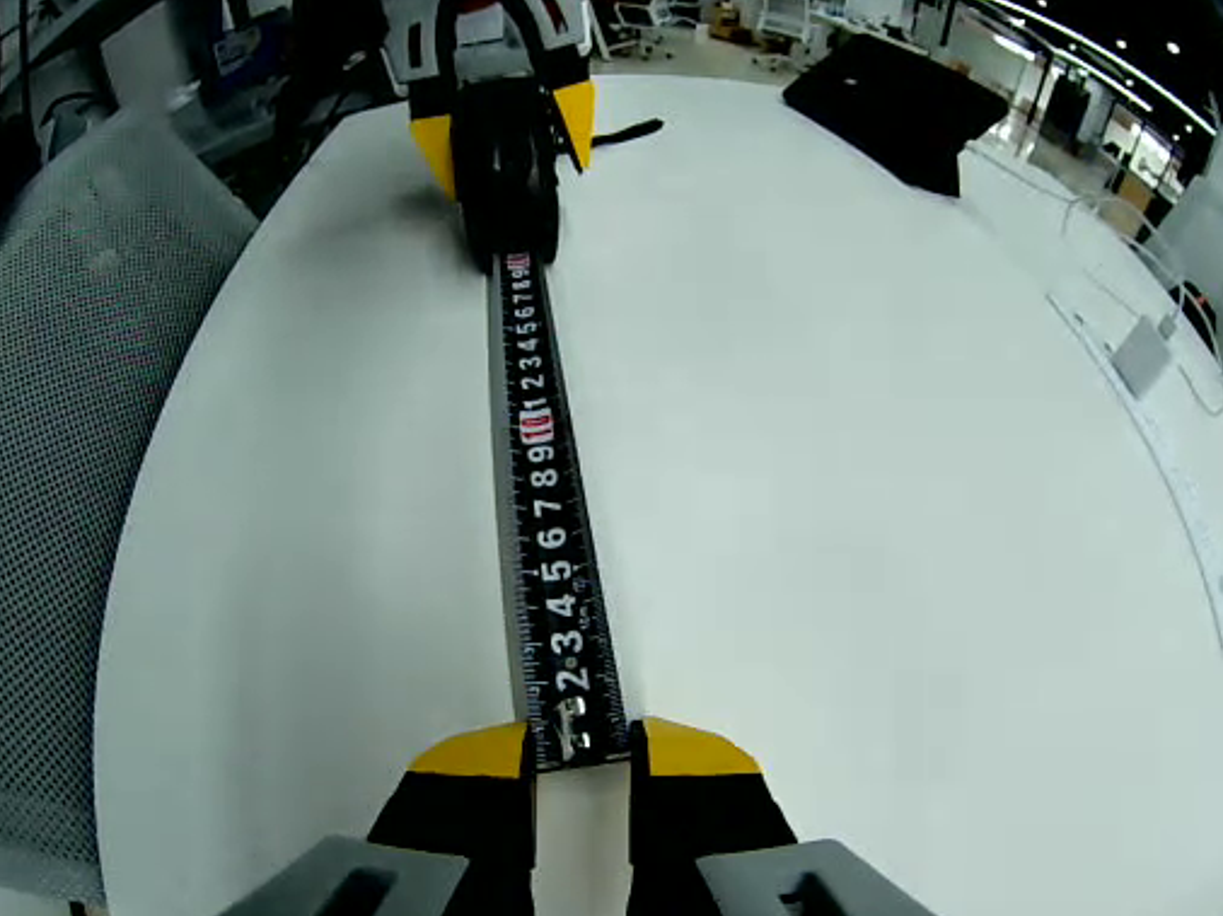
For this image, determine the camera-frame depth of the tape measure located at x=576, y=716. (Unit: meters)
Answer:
Approximately 0.12 m.
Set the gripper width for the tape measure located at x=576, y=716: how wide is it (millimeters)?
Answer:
Just about 25 mm.
